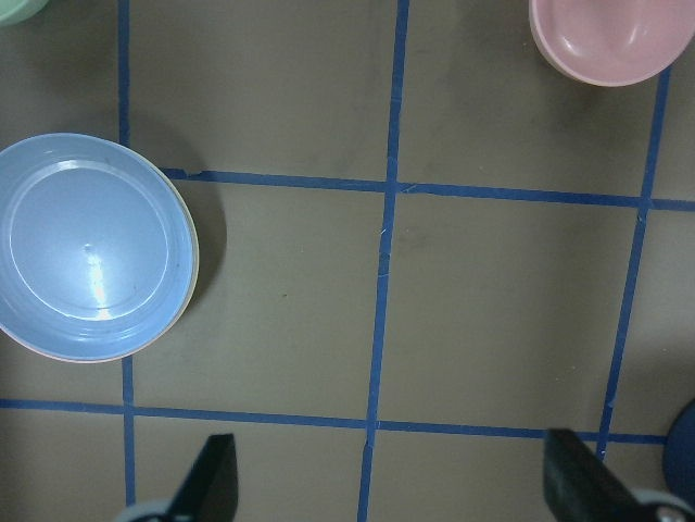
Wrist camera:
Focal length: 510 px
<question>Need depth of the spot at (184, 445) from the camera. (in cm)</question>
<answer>approximately 52.0 cm</answer>
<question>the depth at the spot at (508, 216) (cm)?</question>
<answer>approximately 47.4 cm</answer>
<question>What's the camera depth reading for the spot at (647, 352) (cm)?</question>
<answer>approximately 50.0 cm</answer>
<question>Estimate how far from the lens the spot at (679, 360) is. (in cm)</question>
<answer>approximately 50.1 cm</answer>
